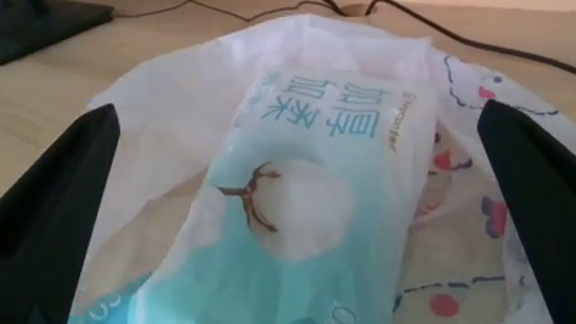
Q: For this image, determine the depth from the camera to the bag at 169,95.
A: 26.6 centimeters
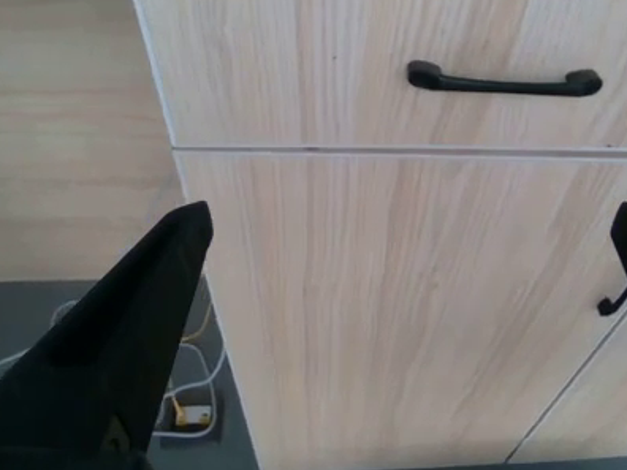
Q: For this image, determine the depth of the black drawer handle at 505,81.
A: 32.1 centimeters
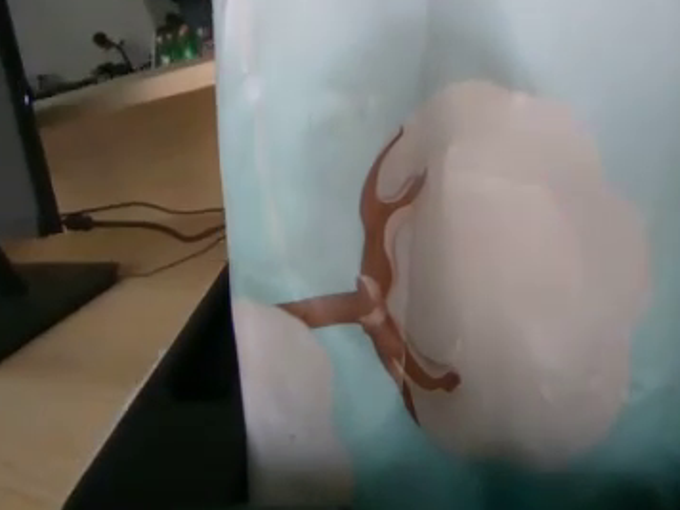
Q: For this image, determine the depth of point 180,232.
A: 68.8 centimeters
